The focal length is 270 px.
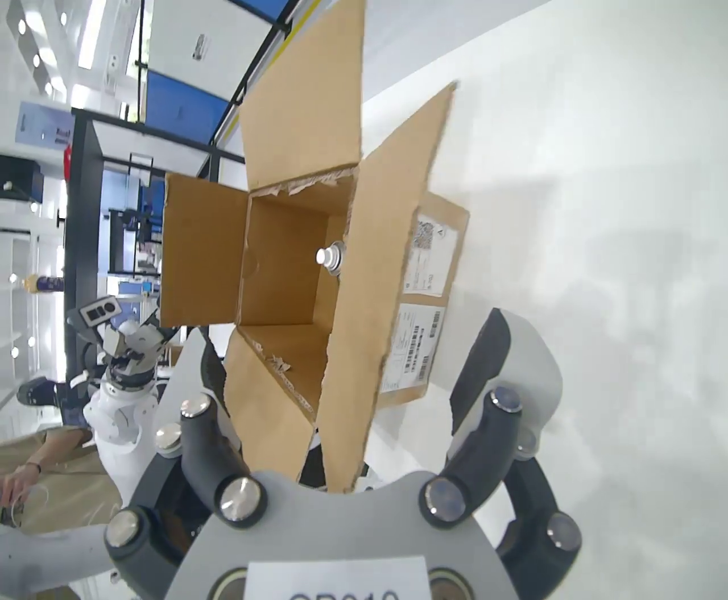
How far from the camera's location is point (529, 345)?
0.272 feet

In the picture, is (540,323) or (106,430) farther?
(106,430)

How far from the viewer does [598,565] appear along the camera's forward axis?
0.204 m

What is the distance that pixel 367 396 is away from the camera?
166mm

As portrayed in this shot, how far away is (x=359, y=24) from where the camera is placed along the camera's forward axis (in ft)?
0.584

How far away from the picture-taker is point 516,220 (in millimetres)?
272

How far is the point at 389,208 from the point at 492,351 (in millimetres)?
97

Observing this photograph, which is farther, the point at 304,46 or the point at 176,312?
the point at 176,312

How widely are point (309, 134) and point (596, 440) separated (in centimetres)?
36.9

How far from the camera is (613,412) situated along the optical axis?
20.8 centimetres

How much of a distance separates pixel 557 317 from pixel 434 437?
0.203m

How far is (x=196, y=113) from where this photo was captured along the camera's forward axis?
10.211 feet

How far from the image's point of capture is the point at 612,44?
0.656 ft

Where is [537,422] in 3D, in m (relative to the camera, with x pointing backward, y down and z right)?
(-0.076, 0.034, 0.052)

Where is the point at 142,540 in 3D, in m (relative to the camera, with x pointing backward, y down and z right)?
(-0.060, 0.055, -0.049)

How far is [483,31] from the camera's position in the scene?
0.846 meters

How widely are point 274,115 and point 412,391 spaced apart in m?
0.366

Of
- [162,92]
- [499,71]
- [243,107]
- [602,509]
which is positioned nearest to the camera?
[602,509]

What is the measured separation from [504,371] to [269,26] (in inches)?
120.65

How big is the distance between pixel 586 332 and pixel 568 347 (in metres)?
0.019

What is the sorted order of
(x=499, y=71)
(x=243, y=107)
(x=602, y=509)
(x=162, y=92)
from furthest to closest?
(x=162, y=92)
(x=243, y=107)
(x=499, y=71)
(x=602, y=509)

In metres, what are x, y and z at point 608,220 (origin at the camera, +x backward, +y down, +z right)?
(-0.212, -0.068, 0.210)
